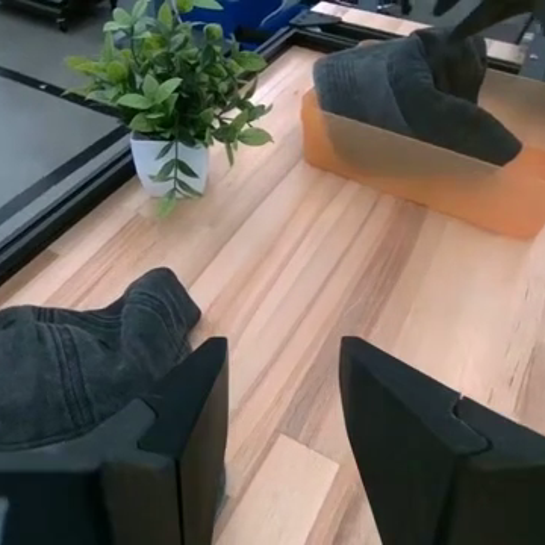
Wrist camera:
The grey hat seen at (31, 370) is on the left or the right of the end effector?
left
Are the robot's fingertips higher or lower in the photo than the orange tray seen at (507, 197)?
Lower.
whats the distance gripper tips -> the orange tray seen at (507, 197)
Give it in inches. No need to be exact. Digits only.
15
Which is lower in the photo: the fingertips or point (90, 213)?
The fingertips.
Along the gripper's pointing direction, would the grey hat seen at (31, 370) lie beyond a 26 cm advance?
No.
